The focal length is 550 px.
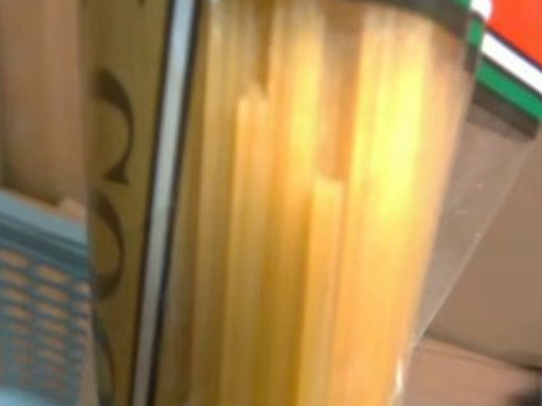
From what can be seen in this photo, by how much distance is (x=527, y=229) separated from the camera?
61.8cm

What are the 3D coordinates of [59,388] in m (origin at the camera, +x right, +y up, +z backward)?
(-0.195, -0.171, -0.476)

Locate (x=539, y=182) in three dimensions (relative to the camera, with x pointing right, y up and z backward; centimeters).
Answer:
(26.8, 2.0, -58.0)

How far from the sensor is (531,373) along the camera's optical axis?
73.7cm

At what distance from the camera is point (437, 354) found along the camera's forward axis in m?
0.721

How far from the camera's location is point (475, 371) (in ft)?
2.352

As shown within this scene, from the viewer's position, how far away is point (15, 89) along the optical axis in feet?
1.981

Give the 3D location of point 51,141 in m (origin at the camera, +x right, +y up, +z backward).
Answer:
(-0.266, 0.074, -0.642)

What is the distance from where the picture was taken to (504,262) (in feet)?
2.150

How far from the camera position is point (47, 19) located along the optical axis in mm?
546

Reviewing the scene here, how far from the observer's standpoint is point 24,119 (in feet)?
2.065

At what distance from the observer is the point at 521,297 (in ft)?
2.241
